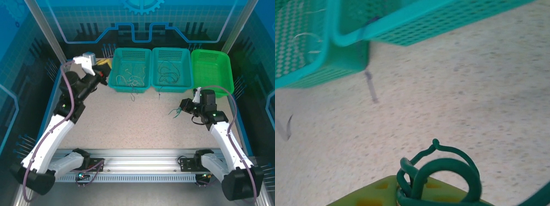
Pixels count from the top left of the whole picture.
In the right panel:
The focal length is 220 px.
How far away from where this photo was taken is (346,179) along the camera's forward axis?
0.353 m

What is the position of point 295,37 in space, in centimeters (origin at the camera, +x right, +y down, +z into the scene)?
(-26.5, -14.8, 47.9)

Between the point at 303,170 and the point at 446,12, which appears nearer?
the point at 446,12

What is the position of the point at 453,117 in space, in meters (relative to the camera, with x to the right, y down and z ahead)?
(0.051, 0.017, 0.268)

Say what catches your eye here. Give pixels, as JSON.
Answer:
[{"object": "coiled green cable", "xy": [441, 184]}]

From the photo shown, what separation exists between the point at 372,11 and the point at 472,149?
0.231 meters

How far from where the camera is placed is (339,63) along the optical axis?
31.6cm

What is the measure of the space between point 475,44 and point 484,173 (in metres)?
0.154

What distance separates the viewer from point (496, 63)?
251 millimetres

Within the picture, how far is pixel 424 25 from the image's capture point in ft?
0.823

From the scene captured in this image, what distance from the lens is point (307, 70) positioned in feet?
0.938

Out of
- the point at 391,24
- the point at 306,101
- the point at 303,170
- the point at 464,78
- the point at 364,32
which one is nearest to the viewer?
the point at 391,24

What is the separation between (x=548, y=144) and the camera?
8.16 inches

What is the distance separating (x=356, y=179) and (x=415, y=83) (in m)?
0.181

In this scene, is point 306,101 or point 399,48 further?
point 306,101

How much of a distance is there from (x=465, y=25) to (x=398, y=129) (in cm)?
16.6

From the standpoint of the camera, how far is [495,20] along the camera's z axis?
0.261 metres

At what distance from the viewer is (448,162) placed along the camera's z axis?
63mm
